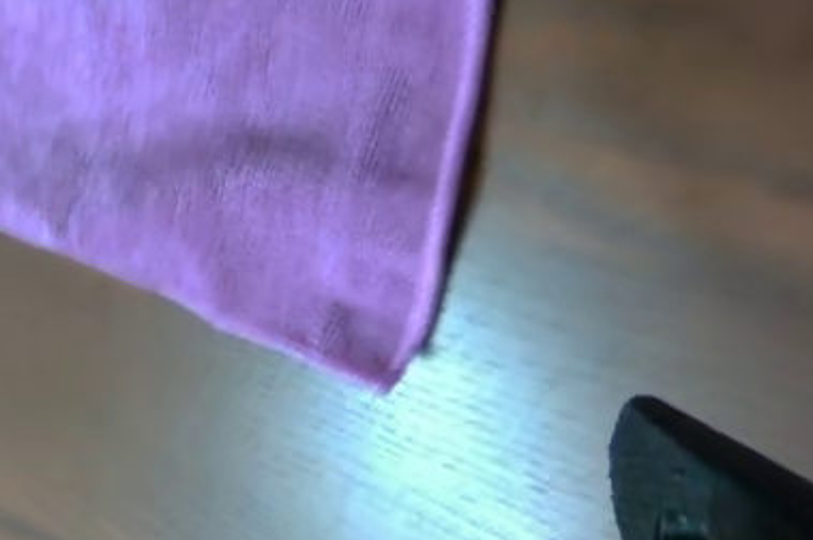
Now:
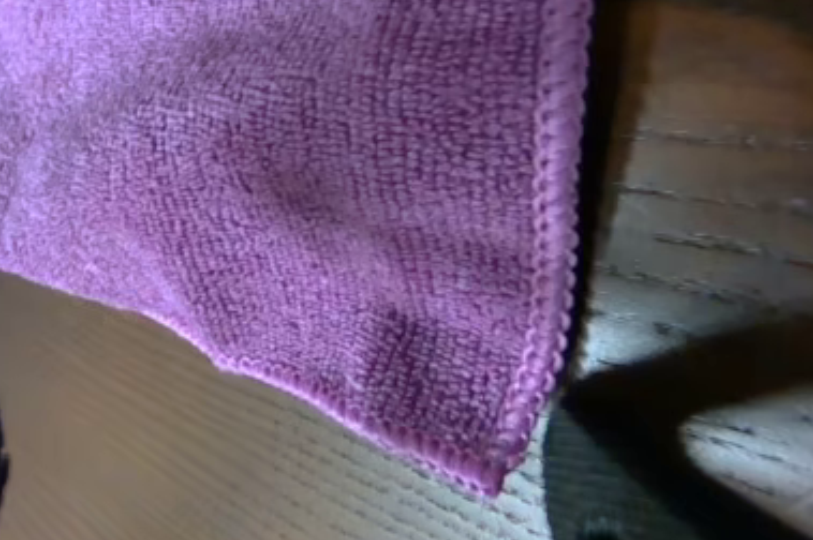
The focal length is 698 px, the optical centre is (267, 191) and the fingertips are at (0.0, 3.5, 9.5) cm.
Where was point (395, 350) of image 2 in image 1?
[338, 322]
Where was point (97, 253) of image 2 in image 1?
[147, 251]
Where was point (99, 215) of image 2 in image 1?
[161, 229]
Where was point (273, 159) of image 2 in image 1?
[290, 214]
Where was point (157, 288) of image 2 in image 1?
[182, 276]
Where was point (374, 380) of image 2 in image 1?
[325, 338]
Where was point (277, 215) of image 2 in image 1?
[282, 243]
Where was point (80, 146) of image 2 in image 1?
[152, 185]
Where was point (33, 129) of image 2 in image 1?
[91, 160]
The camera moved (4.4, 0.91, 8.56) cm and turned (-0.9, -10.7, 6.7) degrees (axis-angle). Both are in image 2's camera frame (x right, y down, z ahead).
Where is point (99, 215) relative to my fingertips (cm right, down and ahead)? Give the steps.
Same point in image 1: (161, 229)
Lens distortion: small
Corrected for the turn = (161, 229) rotated by (0.9, 10.7, -6.7) degrees = (296, 222)
Shift in x = 296 - 99 = 197 px
Pixels from centre = 296 - 267 = 29 px
Depth = (focal length * move right - pixels from centre * move ahead) / shift = (698 * 4.4 - 29 * 8.56) / 197 = (3071.2 - 248.24) / 197 = 2822.96 / 197 = 14.3 cm
Right of the camera = (x - centre x) * depth / focal length = (99 - 267) * 14.3 / 698 = -3.4 cm
Down from the camera = (y - centre y) * depth / focal length = (215 - 191) * 14.3 / 698 = 0.5 cm
Offset = (right, down, depth) - fingertips = (-3.4, 0.5, 14.3) - (0.0, 3.5, 9.5) = (-3.4, -3.0, 4.8) cm
Is that point where the fingertips would close? no
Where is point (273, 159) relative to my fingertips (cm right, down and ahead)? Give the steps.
Same point in image 1: (290, 214)
Lens distortion: small
Corrected for the turn = (290, 214) rotated by (0.9, 10.7, -6.7) degrees = (424, 193)
Shift in x = 424 - 273 = 151 px
Pixels from centre = 424 - 267 = 157 px
Depth = (focal length * move right - pixels from centre * move ahead) / shift = (698 * 4.4 - 157 * 8.56) / 151 = (3071.2 - 1343.92) / 151 = 1727.28 / 151 = 11.4 cm
Right of the camera = (x - centre x) * depth / focal length = (273 - 267) * 11.4 / 698 = 0.1 cm
Down from the camera = (y - centre y) * depth / focal length = (159 - 191) * 11.4 / 698 = -0.5 cm
Offset = (right, down, depth) - fingertips = (0.1, -0.5, 11.4) - (0.0, 3.5, 9.5) = (0.1, -4.0, 1.9) cm
Is that point where the fingertips would close? no
